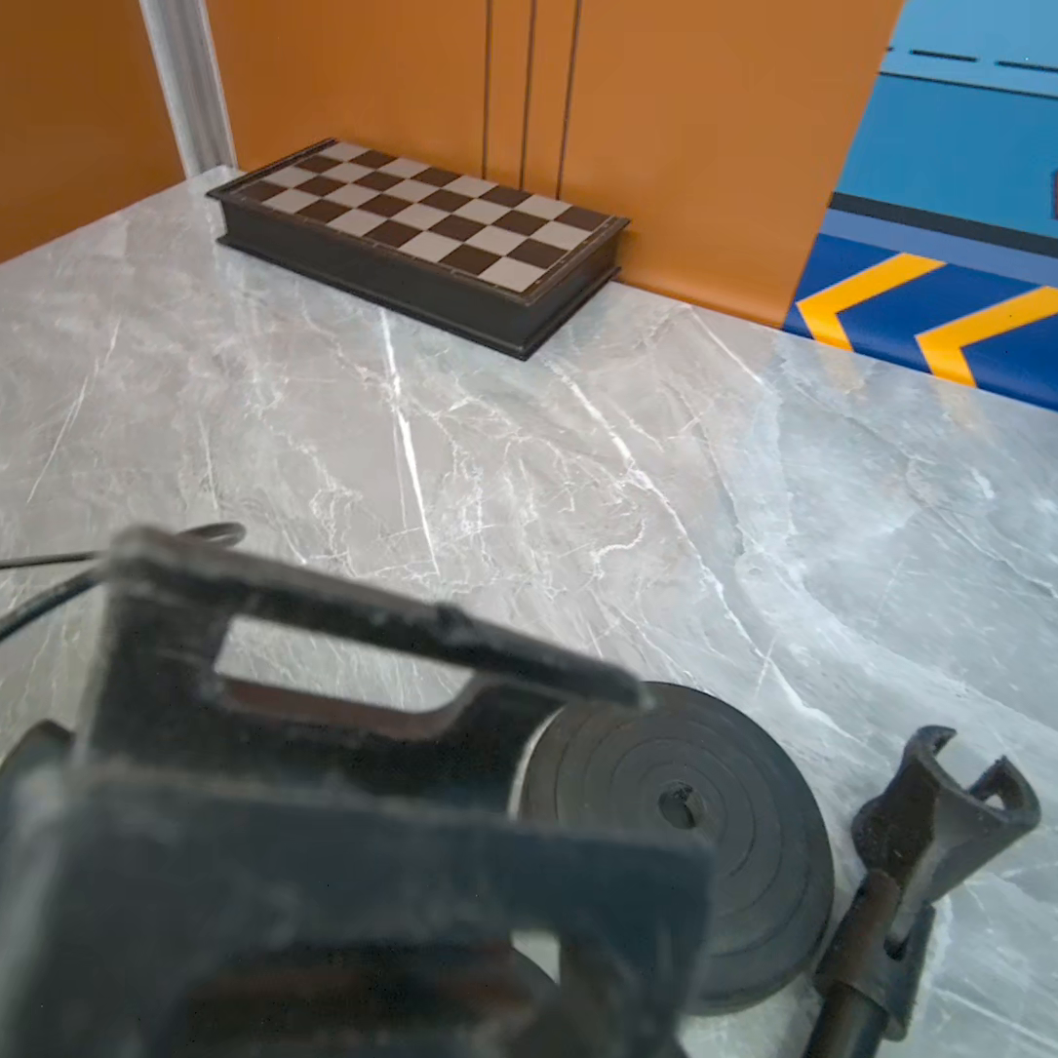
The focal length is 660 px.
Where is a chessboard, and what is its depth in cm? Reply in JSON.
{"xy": [490, 257], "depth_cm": 47.3}
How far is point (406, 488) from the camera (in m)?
0.378
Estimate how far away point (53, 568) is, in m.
0.341
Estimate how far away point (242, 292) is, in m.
0.523
